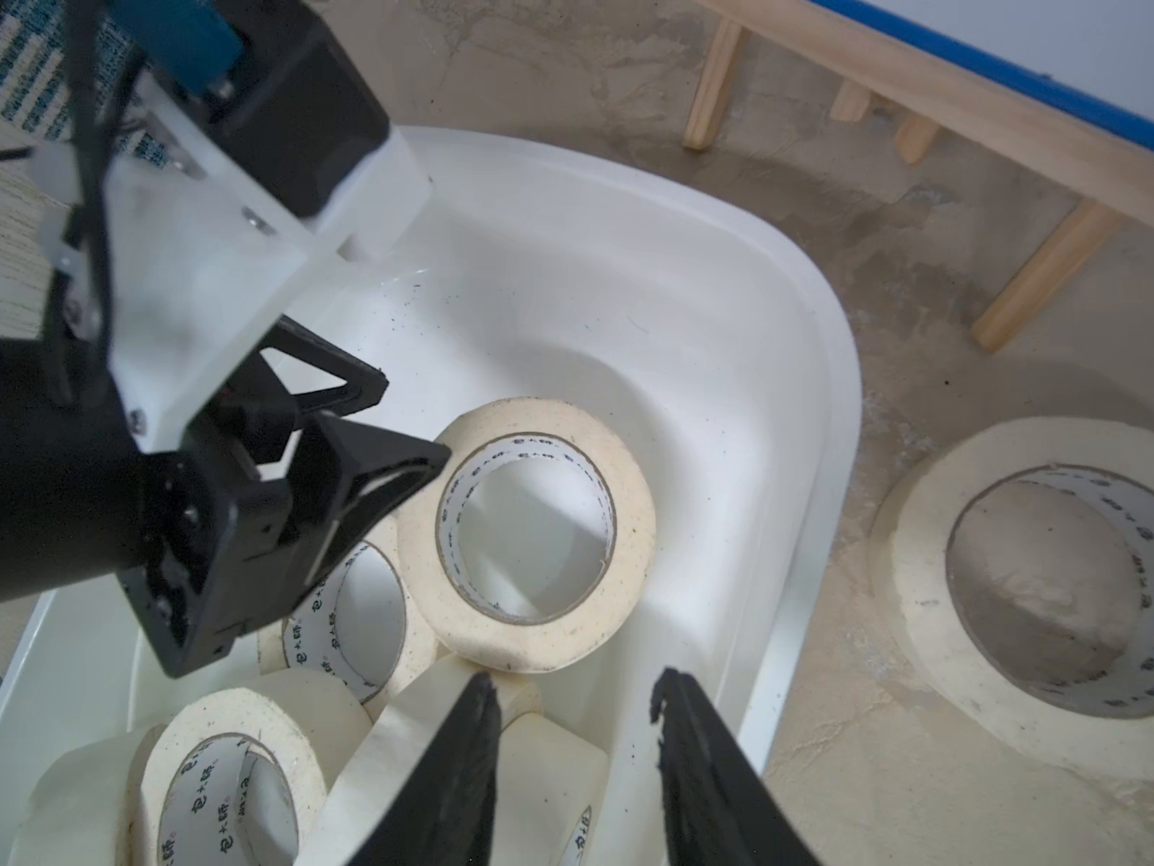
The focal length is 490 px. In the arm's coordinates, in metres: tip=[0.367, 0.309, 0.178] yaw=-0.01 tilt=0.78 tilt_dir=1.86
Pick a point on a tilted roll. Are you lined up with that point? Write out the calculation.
Tilted roll: at (540, 422)
Going straight down, the gripper lands at: (671, 627)
Gap right in the image ≈ -0.051 m
Gap up in the image ≈ 0.087 m
Image right, in the arm's axes = (cos(yaw), sin(yaw)) = (cos(-0.01), sin(-0.01)) = (1.000, -0.010)
Image up, in the arm's axes = (-sin(yaw), cos(yaw)) = (0.010, 1.000)
Move = gap right * image right + gap up * image up = -0.051 * (1.000, -0.010) + 0.087 * (0.010, 1.000) = (-0.050, 0.088) m
New position = tip + move = (0.367, 0.309) + (-0.050, 0.088) = (0.317, 0.397) m
Length of the move = sqrt((-0.050)^2 + 0.088^2) = 0.101 m
Lined up (within 0.02 m)? 0.101 >= 0.02, so no
